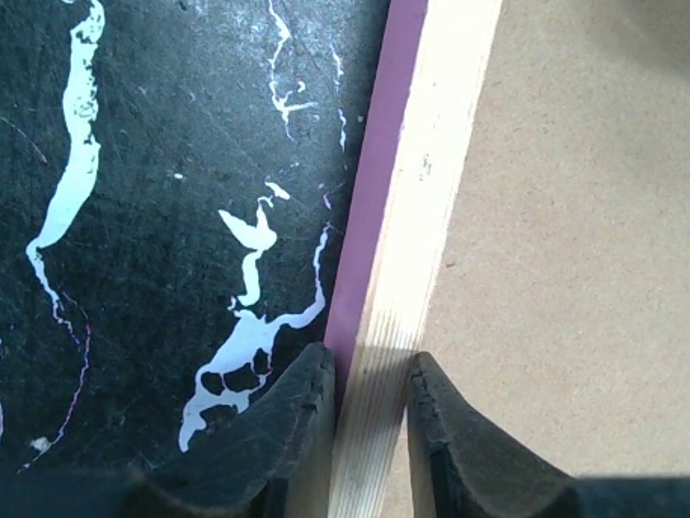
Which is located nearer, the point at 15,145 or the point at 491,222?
the point at 15,145

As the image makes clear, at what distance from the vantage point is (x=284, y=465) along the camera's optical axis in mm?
80

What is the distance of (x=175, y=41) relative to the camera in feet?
0.425

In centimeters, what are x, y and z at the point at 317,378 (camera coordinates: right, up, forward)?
(-0.5, -2.2, 12.1)

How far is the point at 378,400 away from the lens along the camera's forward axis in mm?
156

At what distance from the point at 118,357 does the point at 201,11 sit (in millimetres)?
73

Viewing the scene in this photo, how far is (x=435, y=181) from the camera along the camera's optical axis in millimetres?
141

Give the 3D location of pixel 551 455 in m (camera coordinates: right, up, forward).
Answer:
(0.059, -0.056, 0.180)

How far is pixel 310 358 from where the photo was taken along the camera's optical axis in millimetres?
134

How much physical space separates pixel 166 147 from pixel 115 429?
0.209ft

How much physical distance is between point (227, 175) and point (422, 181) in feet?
0.135

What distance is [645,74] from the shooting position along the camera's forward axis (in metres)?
0.152

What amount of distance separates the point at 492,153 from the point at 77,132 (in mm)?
86

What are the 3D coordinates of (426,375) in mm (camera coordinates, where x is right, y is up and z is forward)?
(16, -22, 122)

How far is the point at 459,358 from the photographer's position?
0.161 meters

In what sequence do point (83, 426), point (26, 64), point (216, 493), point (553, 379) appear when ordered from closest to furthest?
point (216, 493), point (26, 64), point (83, 426), point (553, 379)

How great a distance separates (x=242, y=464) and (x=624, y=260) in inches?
4.87

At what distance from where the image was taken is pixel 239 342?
150 millimetres

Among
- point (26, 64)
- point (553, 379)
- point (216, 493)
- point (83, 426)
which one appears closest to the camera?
point (216, 493)

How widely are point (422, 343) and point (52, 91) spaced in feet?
0.312

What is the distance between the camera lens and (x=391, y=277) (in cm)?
14.4

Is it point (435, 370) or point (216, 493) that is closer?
point (216, 493)

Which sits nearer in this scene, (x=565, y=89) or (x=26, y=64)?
(x=26, y=64)
